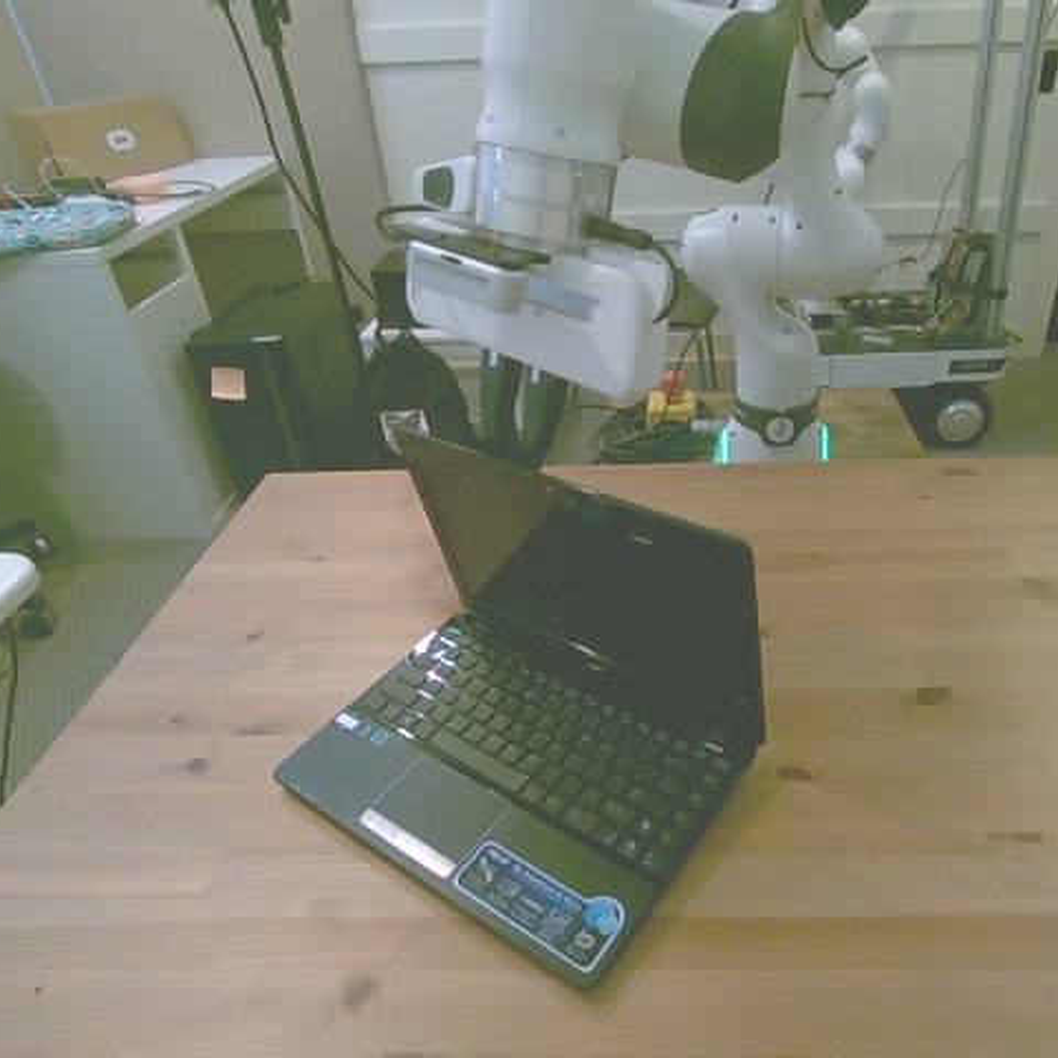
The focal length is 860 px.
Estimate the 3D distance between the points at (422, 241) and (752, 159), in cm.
22.0
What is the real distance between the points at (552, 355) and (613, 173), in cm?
11.2
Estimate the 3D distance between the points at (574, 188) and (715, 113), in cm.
10.3
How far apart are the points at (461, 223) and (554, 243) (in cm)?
7.5
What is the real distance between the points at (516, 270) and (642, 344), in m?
0.102
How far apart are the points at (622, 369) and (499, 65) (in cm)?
17.5
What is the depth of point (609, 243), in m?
0.501
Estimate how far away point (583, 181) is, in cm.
48.7
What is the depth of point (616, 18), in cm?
45.8
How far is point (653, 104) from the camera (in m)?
0.525
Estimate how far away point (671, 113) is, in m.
0.525
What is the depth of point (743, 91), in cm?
50.4
